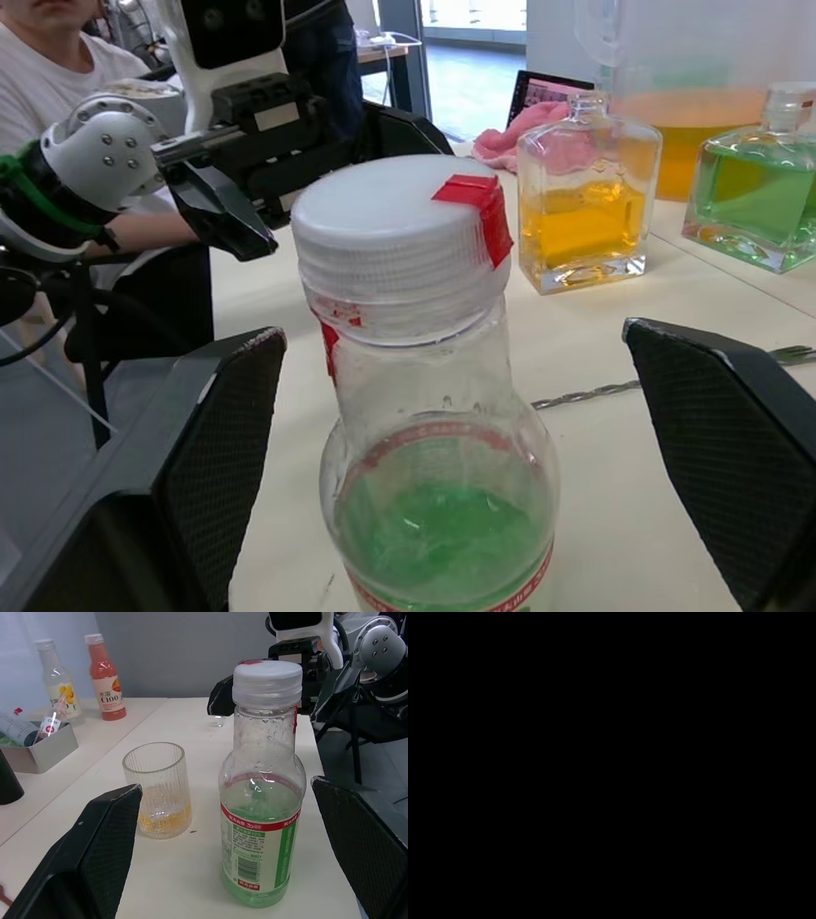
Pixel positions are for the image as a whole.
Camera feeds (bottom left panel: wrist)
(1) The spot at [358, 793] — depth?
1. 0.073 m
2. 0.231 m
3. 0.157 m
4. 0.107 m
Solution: 1
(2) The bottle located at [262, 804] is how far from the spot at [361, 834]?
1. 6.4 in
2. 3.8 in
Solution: 2
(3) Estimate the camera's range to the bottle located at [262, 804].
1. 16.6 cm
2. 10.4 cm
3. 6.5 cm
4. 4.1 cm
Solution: 1
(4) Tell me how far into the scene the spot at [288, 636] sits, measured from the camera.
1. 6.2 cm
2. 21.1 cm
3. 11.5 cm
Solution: 2
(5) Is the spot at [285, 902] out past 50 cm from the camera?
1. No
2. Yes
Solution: 1
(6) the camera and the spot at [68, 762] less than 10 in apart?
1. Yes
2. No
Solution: 2
